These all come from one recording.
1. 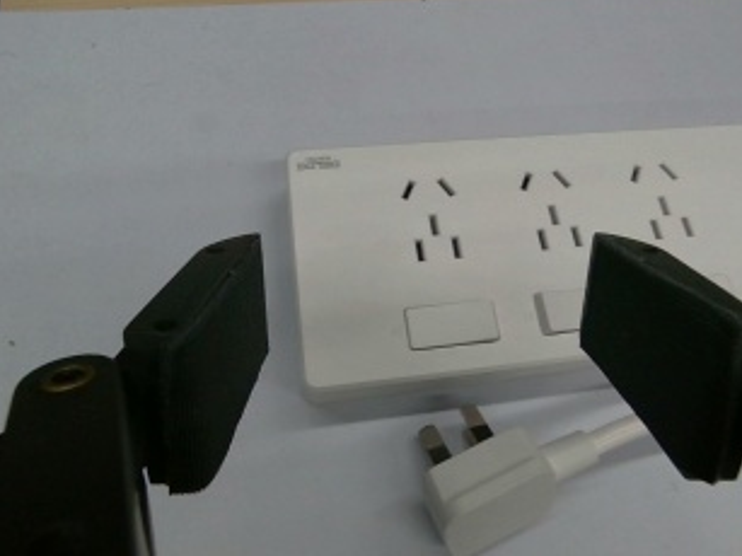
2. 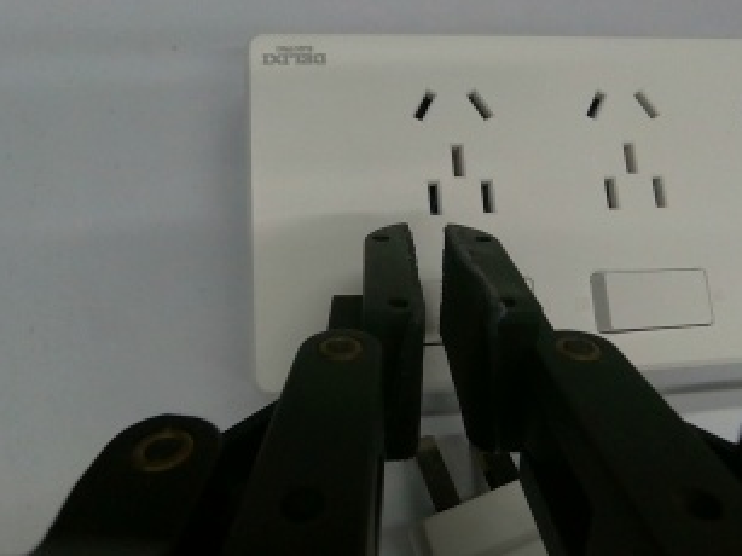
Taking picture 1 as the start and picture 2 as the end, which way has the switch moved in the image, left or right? Right.
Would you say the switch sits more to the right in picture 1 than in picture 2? No.
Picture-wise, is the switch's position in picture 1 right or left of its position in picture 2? Left.
